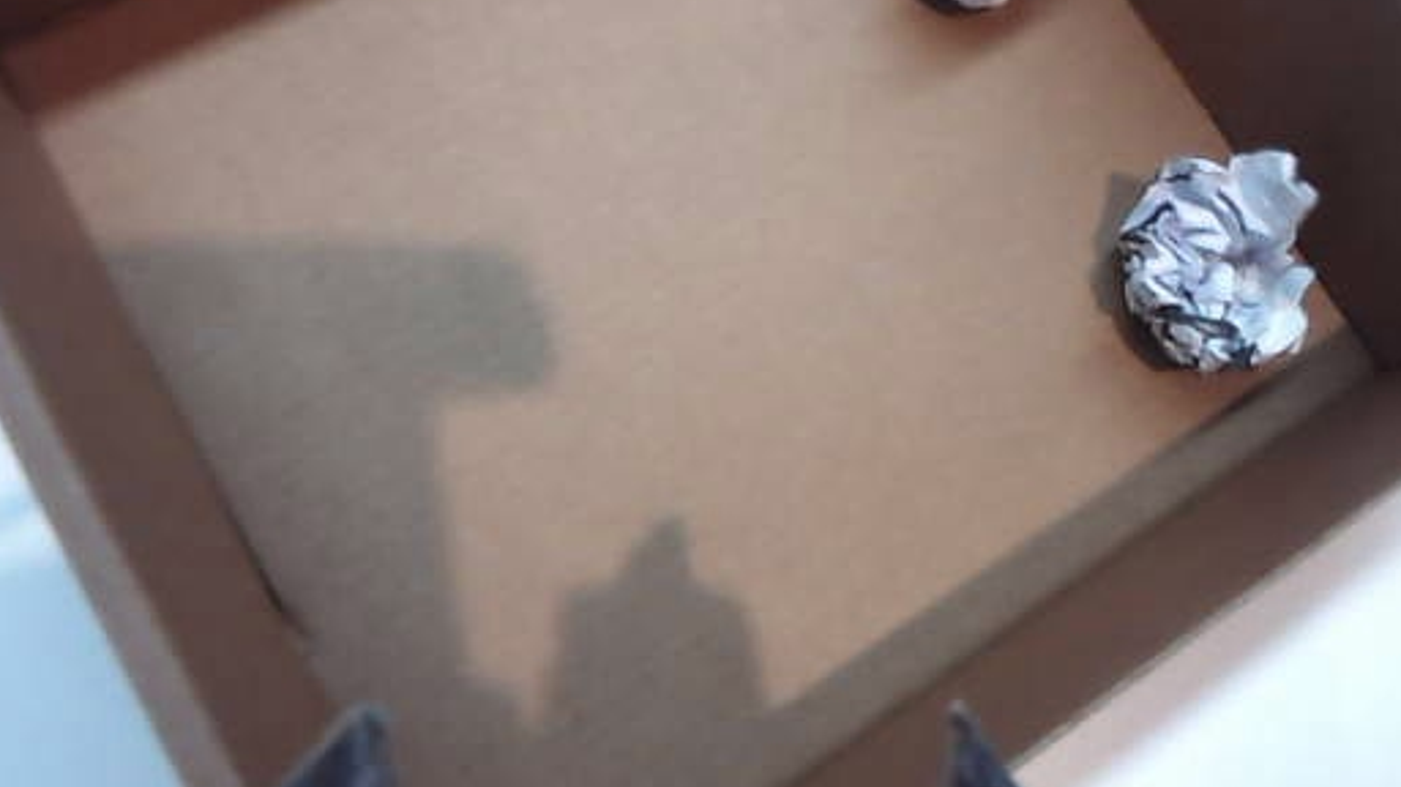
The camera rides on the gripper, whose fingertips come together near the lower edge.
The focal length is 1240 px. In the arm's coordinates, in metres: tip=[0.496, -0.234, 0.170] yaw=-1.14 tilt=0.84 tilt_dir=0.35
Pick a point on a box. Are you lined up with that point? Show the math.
Box: at (55, 291)
Where the gripper would land if lowered vertically: (656, 719)
Error right in the picture: about -0.092 m
Error up in the picture: about 0.059 m
Picture right, in the arm's axes = (cos(yaw), sin(yaw)) = (cos(-1.14), sin(-1.14)) = (0.418, -0.909)
Picture up, in the arm's axes = (-sin(yaw), cos(yaw)) = (0.909, 0.418)
Move = error right * picture right + error up * picture up = -0.092 * (0.418, -0.909) + 0.059 * (0.909, 0.418) = (0.015, 0.108) m
New position = tip + move = (0.496, -0.234) + (0.015, 0.108) = (0.511, -0.126) m
Length of the move = sqrt(0.015^2 + 0.108^2) = 0.109 m
Lined up (within 0.02 m)? 0.109 >= 0.02, so no
